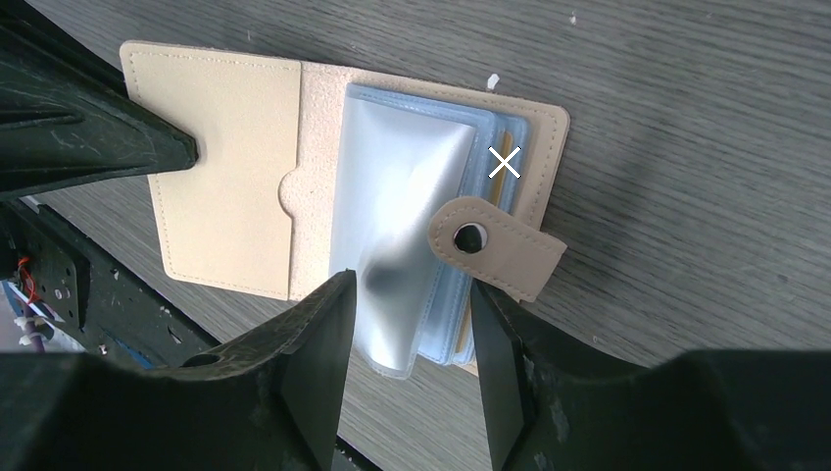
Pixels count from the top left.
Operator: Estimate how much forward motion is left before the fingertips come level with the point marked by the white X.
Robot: approximately 2.3 cm
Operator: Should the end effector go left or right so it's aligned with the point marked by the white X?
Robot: right
